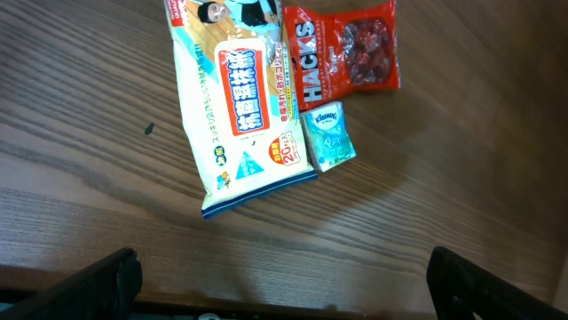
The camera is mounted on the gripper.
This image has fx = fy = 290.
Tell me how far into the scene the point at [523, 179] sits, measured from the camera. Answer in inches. Approximately 23.5 inches
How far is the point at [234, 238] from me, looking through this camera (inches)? Approximately 13.1 inches
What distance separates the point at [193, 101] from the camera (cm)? Approximately 26.9 centimetres
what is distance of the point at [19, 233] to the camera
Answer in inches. Approximately 9.7 inches
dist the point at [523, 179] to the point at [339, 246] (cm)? Approximately 47.3 centimetres
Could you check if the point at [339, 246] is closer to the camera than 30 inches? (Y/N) Y
